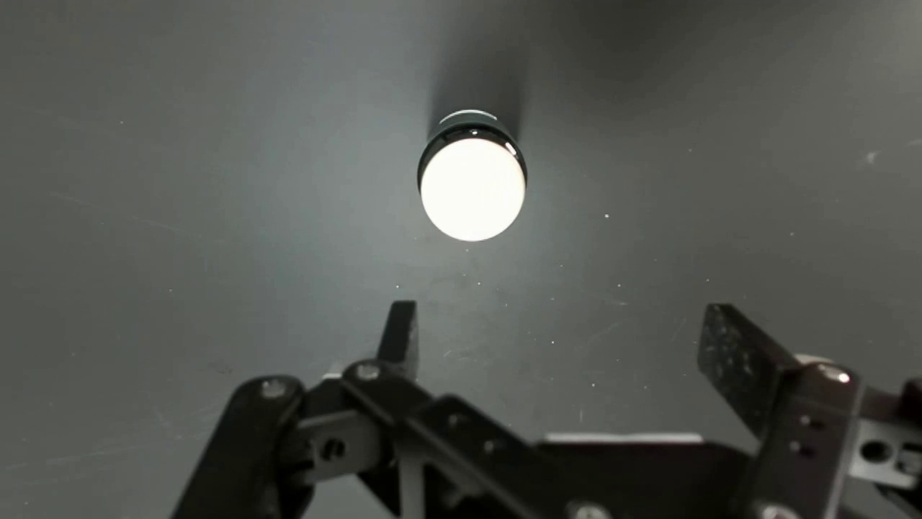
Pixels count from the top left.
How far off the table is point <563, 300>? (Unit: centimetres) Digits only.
0.0
